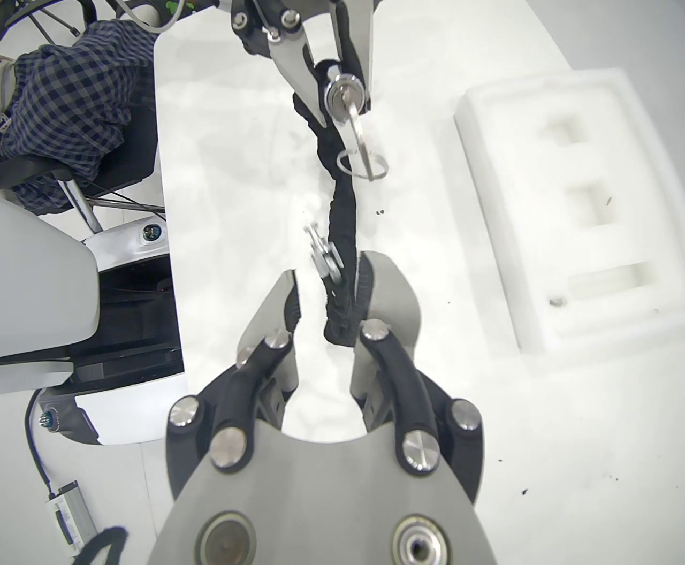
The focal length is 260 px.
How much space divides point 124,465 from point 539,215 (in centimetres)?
148.7

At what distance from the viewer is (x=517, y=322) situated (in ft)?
0.884

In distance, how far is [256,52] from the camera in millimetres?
142

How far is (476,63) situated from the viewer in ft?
1.095

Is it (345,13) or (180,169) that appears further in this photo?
(180,169)

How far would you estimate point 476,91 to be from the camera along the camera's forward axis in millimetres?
285

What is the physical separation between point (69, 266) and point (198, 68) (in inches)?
14.20

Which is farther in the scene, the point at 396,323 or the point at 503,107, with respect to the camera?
the point at 503,107

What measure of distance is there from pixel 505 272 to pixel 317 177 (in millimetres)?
258

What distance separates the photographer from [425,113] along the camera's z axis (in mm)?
334

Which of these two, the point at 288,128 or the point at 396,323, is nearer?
the point at 396,323

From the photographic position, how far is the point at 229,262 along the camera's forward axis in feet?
1.118

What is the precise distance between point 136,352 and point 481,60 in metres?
0.933

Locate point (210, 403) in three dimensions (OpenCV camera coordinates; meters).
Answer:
(-0.036, 0.039, 0.074)

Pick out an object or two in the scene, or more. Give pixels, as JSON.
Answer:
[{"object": "black cable", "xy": [343, 214]}]

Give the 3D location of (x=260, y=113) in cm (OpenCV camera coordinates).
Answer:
(-10.7, -23.5, 36.9)

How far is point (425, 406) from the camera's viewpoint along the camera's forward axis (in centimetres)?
6.5

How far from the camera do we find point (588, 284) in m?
0.250
